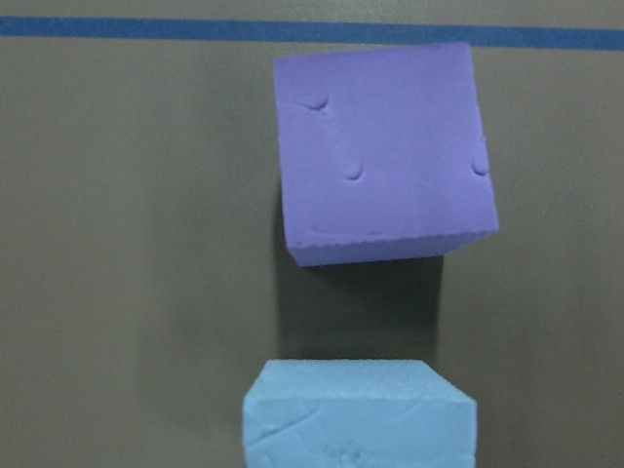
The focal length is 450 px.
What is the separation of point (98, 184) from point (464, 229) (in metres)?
0.154

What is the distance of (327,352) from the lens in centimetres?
18.3

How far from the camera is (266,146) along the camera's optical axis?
0.197 m

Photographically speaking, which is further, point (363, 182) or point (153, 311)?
point (153, 311)

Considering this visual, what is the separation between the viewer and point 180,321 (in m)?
0.186

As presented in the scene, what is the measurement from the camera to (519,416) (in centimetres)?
17.7

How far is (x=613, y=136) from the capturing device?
0.194 metres

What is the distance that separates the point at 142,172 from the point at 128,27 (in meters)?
0.070

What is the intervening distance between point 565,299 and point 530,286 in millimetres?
15

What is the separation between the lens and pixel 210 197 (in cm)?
19.4

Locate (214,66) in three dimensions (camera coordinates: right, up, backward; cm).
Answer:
(-4.4, 7.5, -20.4)

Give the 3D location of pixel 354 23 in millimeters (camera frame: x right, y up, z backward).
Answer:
(19, 95, -205)

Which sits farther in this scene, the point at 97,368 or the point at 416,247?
the point at 97,368

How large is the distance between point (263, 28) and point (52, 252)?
0.136 metres

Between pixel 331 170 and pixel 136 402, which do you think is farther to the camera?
pixel 136 402

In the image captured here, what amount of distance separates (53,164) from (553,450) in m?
0.240

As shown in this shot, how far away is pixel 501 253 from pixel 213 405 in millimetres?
134

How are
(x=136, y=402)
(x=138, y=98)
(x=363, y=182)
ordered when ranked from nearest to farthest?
1. (x=363, y=182)
2. (x=136, y=402)
3. (x=138, y=98)

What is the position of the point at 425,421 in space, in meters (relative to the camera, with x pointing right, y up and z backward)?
(0.029, -0.048, -0.114)

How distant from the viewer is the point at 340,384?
0.418ft

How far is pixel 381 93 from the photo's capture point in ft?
0.448

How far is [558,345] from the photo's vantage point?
0.595 ft

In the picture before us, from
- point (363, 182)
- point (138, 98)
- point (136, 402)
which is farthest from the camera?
point (138, 98)
